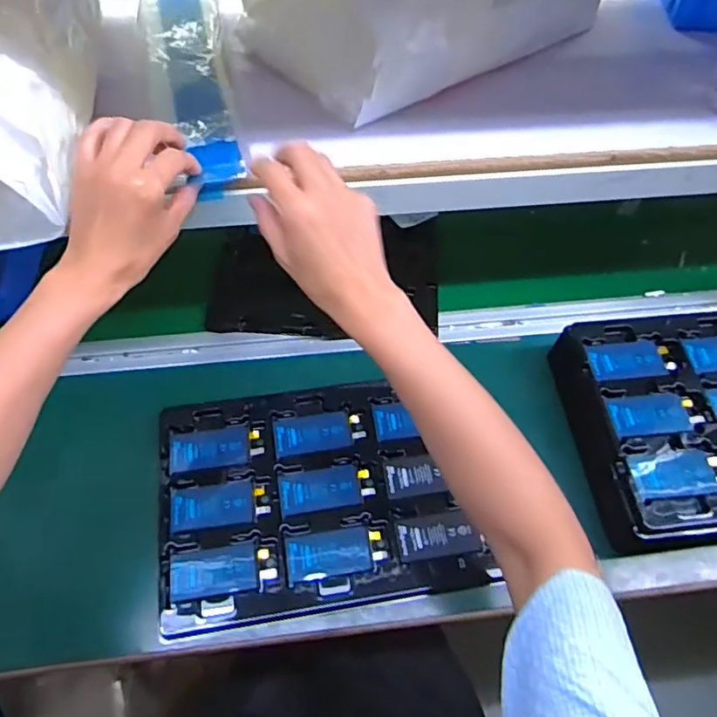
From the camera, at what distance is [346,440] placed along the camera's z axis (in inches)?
23.77

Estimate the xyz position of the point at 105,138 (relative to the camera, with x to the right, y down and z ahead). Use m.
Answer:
(-0.185, -0.162, 0.418)

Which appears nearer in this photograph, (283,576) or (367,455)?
(283,576)

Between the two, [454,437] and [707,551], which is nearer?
[454,437]

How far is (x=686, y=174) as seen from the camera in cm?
54.5

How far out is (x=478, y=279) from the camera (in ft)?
2.518

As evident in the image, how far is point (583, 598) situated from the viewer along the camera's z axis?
0.354m

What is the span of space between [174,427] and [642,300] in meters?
0.580

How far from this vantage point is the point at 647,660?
151.2cm

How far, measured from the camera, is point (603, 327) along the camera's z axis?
1.985 feet

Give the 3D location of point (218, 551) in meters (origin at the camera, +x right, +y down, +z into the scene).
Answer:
(-0.133, 0.183, 0.541)

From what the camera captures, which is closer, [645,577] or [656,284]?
[645,577]

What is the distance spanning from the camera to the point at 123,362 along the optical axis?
649 millimetres

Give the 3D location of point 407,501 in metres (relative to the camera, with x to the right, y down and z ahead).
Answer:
(0.049, 0.144, 0.571)

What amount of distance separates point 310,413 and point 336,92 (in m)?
0.317

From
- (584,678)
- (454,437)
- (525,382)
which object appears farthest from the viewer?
(525,382)

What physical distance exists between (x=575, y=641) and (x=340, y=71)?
0.468 metres

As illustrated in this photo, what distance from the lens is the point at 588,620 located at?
0.341 meters

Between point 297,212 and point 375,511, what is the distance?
12.24 inches

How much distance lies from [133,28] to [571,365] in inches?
22.48

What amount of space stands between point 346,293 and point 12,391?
0.764ft

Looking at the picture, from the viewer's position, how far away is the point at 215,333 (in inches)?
26.74

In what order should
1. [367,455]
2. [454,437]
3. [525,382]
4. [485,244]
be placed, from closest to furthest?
[454,437], [367,455], [525,382], [485,244]
